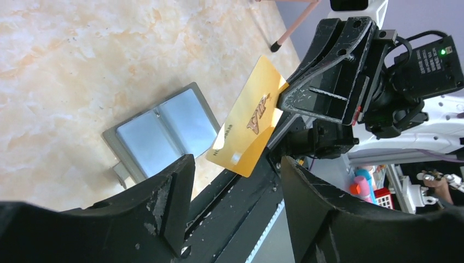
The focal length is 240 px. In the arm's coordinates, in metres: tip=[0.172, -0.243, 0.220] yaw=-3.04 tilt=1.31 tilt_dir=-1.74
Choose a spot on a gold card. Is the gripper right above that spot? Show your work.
Gold card: pixel (234, 153)
Spot straight below the gripper: (119, 185)
Gap right in the picture ≈ 0.017 m
Gap up in the picture ≈ 0.012 m
Picture right, in the arm's axes = (cos(yaw), sin(yaw)) = (cos(-3.04), sin(-3.04)) = (-0.995, -0.101)
Picture up, in the arm's axes = (-sin(yaw), cos(yaw)) = (0.101, -0.995)
Move = gap right × picture right + gap up × picture up = 0.017 × (-0.995, -0.101) + 0.012 × (0.101, -0.995) = (-0.016, -0.014) m
New position = tip + move = (0.172, -0.243) + (-0.016, -0.014) = (0.156, -0.257) m
Distance to move = √((-0.016)² + (-0.014)²) = 0.021 m
Lined up (within 0.02 m)? 0.021 ≥ 0.02, so no
